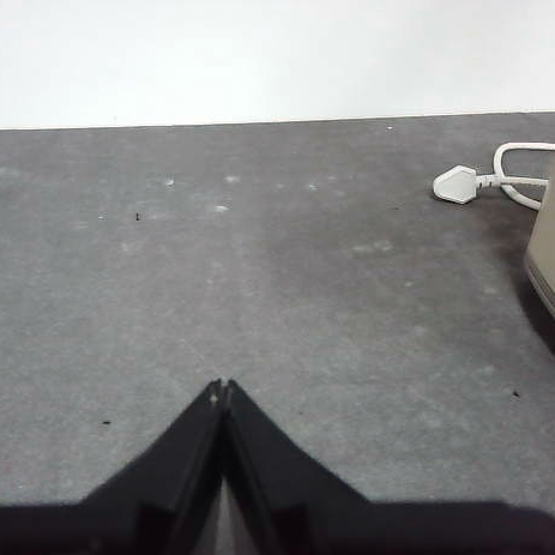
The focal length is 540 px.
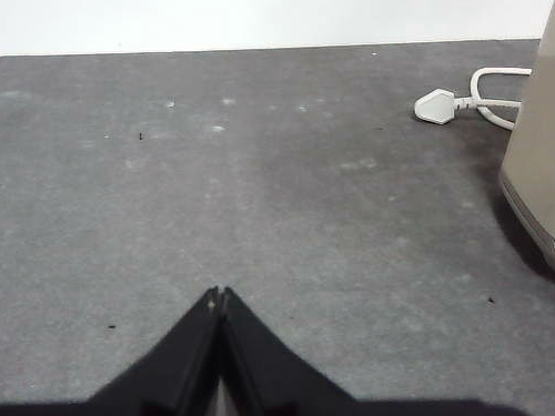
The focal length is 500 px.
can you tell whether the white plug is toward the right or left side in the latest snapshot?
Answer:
right
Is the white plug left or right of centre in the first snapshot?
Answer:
right
